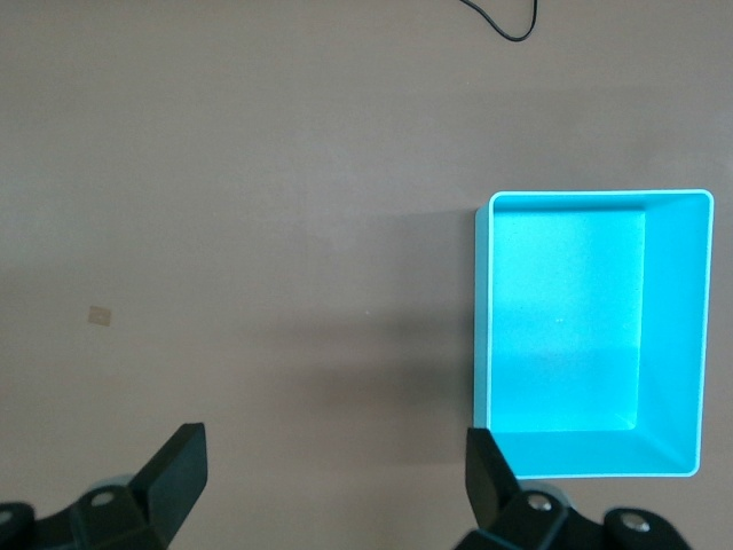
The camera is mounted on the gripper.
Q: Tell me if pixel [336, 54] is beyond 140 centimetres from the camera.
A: no
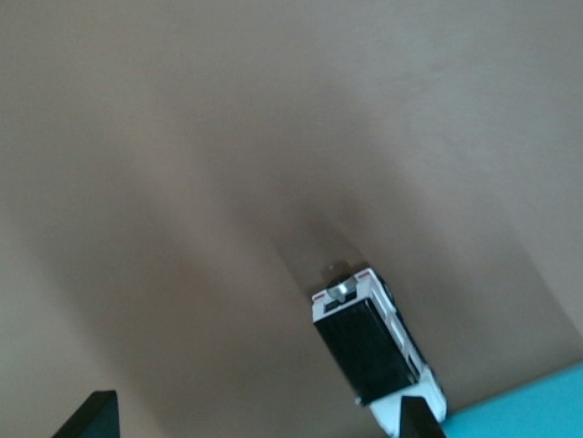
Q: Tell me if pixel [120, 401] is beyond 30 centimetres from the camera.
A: yes
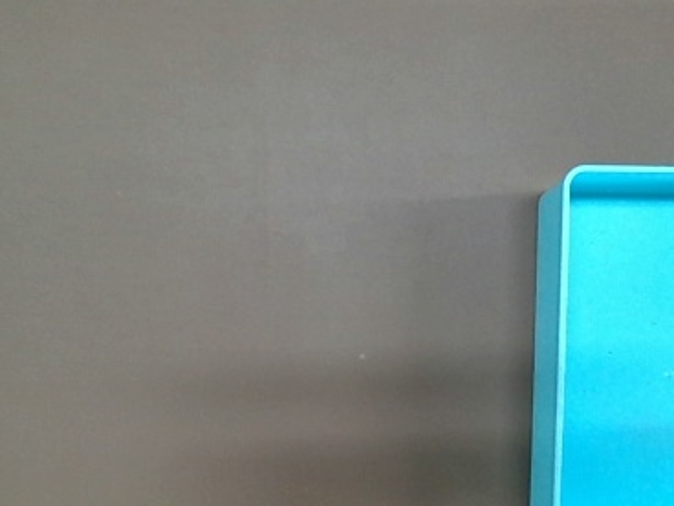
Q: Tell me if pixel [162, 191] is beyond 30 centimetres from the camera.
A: yes
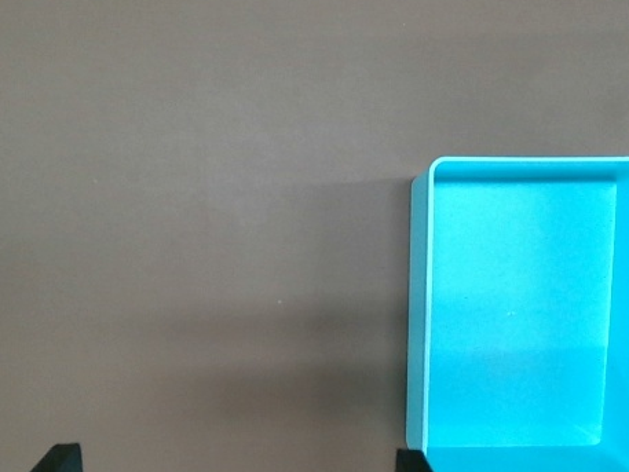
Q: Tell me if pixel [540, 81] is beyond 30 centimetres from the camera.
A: yes
